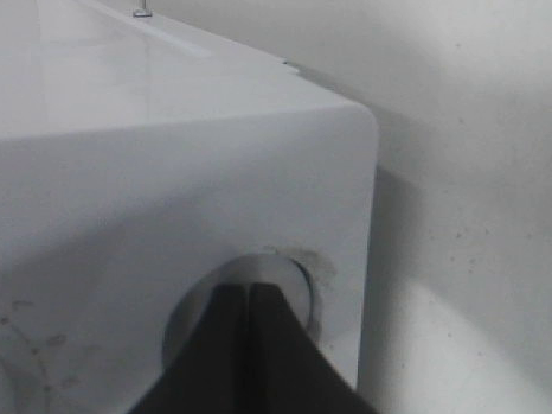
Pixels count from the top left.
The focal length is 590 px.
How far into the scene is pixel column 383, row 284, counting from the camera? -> 15.5 cm
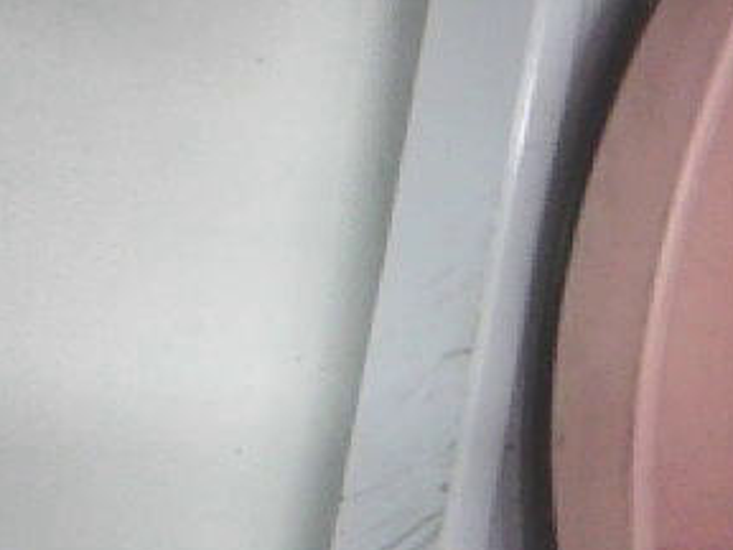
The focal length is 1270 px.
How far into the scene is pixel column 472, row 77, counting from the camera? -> 17.9 cm
